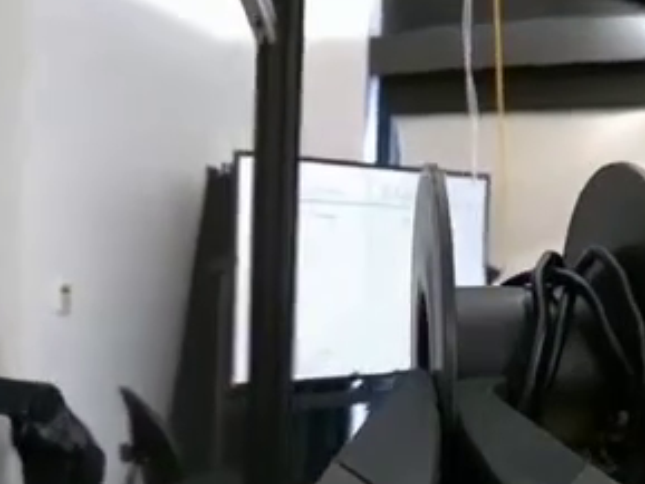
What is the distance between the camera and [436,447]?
7.7cm

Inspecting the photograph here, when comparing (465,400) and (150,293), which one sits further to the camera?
(150,293)

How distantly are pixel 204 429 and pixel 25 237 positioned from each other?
37.06 inches

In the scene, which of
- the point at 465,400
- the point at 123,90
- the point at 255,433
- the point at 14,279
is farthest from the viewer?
the point at 123,90

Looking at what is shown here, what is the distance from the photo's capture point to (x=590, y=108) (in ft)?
10.282

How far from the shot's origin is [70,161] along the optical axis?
2.769 metres

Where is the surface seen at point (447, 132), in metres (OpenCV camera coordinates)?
(0.593, -0.511, 3.393)

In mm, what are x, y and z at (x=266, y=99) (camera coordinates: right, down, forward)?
(-49, -128, 661)

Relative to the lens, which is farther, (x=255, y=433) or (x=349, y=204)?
(x=349, y=204)

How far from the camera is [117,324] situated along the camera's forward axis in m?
2.957

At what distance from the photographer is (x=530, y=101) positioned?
10.624ft

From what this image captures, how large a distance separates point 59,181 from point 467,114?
1798 mm

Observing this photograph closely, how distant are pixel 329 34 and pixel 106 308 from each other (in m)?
1.565

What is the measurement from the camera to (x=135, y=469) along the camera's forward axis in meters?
2.018

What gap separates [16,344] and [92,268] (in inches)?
16.17

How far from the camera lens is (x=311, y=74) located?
329.8cm

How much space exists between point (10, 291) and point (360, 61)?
1.838 m

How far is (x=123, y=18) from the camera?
2.920 m

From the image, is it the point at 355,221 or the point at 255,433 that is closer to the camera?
the point at 255,433

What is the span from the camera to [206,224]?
3134 mm

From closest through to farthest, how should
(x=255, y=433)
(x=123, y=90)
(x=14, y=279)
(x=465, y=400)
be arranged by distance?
(x=465, y=400) < (x=255, y=433) < (x=14, y=279) < (x=123, y=90)

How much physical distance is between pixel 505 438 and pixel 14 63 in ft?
9.380

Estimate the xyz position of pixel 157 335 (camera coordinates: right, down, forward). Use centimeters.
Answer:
(-69.7, 40.2, 310.7)
